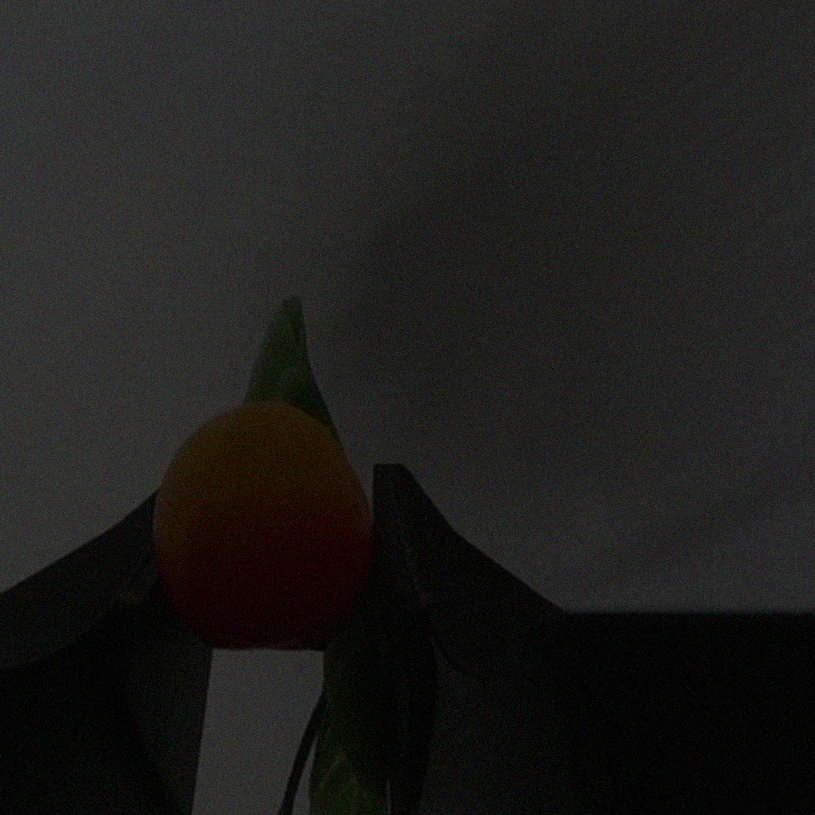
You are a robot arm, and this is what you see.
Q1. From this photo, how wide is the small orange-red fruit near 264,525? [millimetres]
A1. 26

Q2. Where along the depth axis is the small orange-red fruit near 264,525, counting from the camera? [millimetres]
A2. 97

